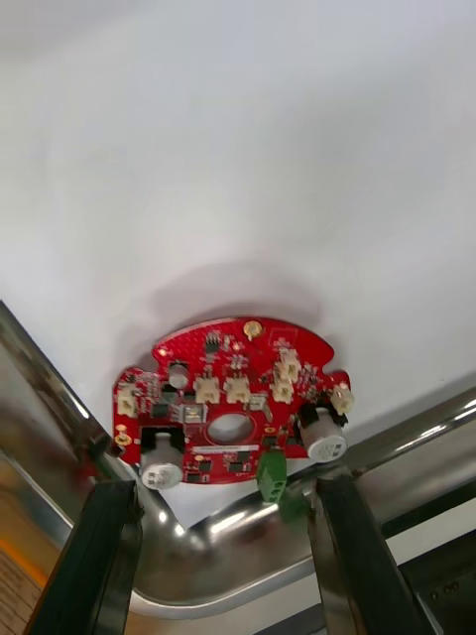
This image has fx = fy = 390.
What's the z-distance of the spot at (x=364, y=205) from the camera (centimetres)?
Answer:
Approximately 14.0 cm
Estimate the distance that separates the spot at (x=380, y=21) and the spot at (x=203, y=238). Give it in centimetres.
Answer:
Approximately 8.7 cm
Find the distance between the spot at (x=331, y=435) and the camera. Give it in centimetres.
Answer:
Approximately 14.6 cm
is the spot at (x=168, y=157) further away than 6.7 cm from cam
Answer:
Yes
What is the distance between the camera and the spot at (x=143, y=66) (centimetres)?
Answer:
Approximately 11.3 cm
How far from the spot at (x=331, y=435) is the spot at (x=143, y=66) (centimetres)?
Answer:
Approximately 13.8 cm
Less than 25 cm between the lens and the spot at (x=203, y=238)?
Answer:
Yes
